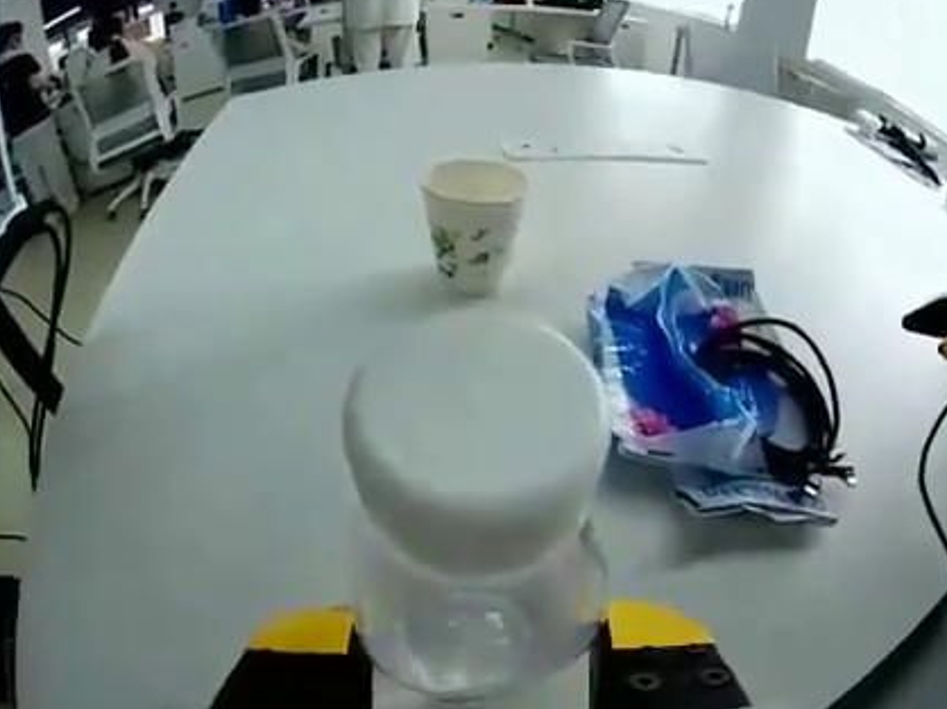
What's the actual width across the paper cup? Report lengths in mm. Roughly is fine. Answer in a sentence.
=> The paper cup has a width of 56 millimeters.
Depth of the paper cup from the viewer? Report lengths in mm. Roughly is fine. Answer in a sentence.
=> Seen from the camera, the paper cup lies at a depth of 300 millimeters.
